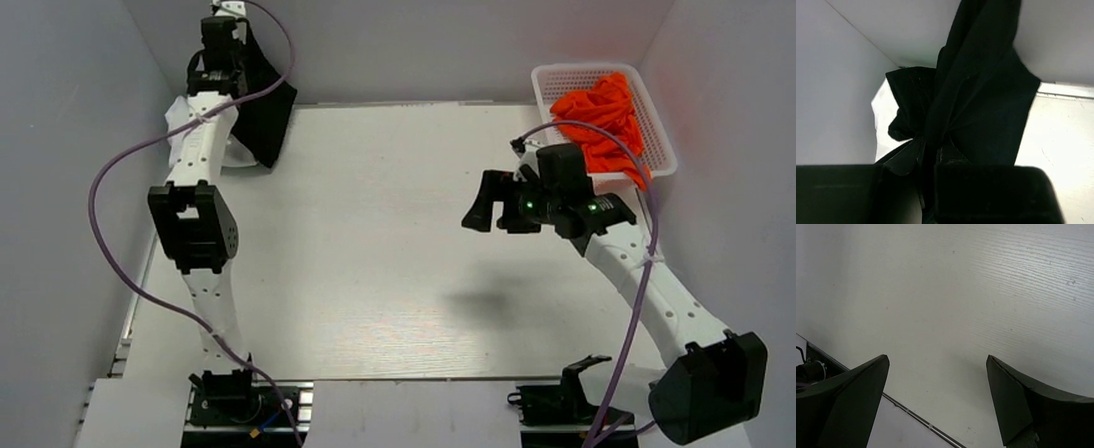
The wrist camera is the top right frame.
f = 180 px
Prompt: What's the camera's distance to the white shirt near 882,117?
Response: 36.9 cm from the camera.

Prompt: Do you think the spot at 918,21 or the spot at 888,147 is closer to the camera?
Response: The spot at 918,21 sits closer.

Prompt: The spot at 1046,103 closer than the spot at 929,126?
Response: No

